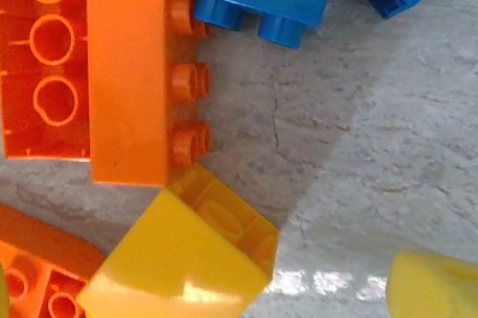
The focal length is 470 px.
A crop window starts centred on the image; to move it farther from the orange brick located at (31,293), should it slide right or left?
Right
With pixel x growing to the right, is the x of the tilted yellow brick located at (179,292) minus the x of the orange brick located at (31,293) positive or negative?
Positive
